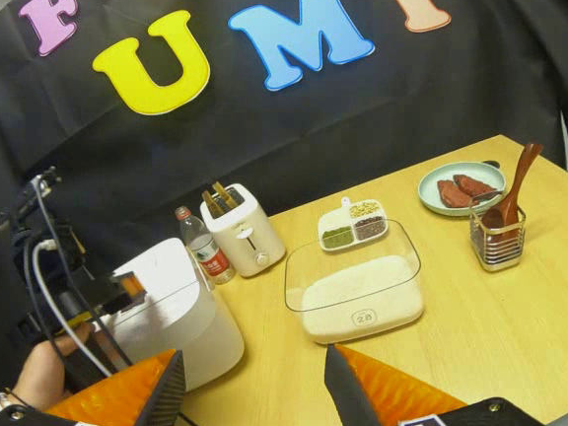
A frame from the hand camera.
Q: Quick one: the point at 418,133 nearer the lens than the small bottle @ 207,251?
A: no
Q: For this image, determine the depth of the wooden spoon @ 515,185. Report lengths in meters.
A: 0.379
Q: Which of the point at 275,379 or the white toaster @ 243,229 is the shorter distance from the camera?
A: point at 275,379
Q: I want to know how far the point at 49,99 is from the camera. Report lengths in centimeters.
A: 73.6
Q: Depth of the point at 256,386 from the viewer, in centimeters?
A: 43.1
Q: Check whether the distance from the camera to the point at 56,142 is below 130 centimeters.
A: yes
